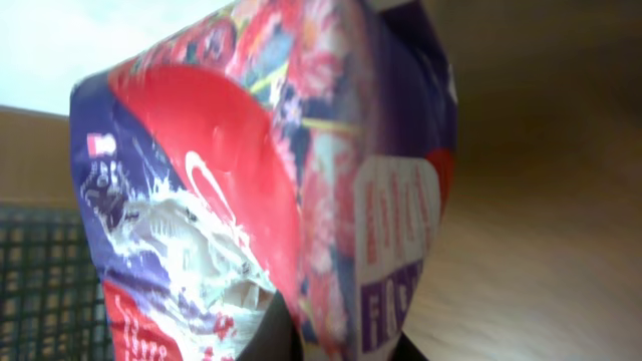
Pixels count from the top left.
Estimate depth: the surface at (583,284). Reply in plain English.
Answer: The surface at (583,284) appears at a camera distance of 0.151 m.
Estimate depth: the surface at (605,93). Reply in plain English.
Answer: The surface at (605,93) appears at a camera distance of 0.152 m.
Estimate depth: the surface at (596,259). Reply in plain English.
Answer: The surface at (596,259) appears at a camera distance of 0.149 m.
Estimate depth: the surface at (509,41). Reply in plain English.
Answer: The surface at (509,41) appears at a camera distance of 0.185 m.
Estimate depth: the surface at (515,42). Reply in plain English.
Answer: The surface at (515,42) appears at a camera distance of 0.183 m.
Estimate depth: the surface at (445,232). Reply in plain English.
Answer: The surface at (445,232) appears at a camera distance of 0.201 m.
